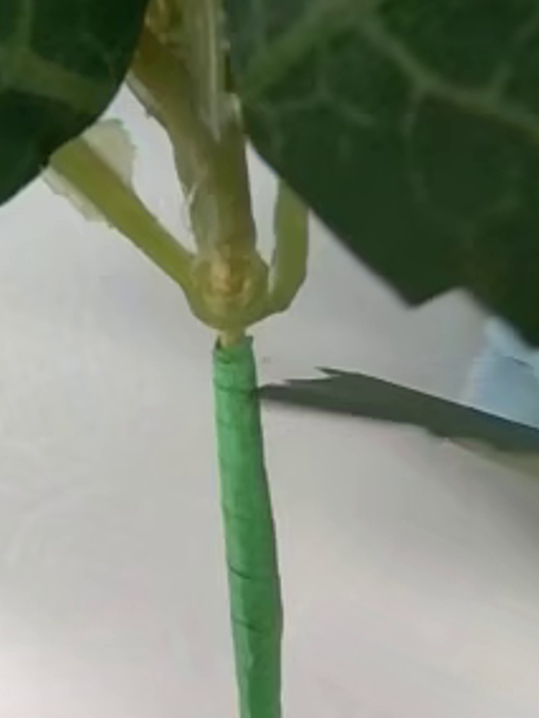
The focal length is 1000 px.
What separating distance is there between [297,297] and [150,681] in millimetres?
72

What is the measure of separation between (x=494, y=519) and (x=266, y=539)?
3.8cm

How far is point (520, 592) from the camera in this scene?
0.167 meters

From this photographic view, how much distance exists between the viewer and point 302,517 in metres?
0.164

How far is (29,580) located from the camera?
166 mm

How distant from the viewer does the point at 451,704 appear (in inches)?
6.76

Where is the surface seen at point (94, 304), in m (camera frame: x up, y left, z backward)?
(0.008, 0.027, -0.157)

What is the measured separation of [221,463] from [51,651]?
0.046 m

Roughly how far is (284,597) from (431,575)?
2.5 centimetres

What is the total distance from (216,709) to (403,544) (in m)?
0.045

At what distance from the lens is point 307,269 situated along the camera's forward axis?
0.510 ft

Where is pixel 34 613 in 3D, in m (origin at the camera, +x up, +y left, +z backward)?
(-0.044, 0.040, -0.168)

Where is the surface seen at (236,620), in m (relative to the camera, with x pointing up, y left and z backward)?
(-0.045, 0.006, -0.166)

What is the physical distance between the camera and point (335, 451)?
16.2 cm

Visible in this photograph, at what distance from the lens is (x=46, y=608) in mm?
167

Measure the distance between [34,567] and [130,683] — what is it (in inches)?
1.07

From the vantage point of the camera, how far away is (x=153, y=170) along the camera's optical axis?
0.153m

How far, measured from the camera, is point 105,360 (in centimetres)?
15.8
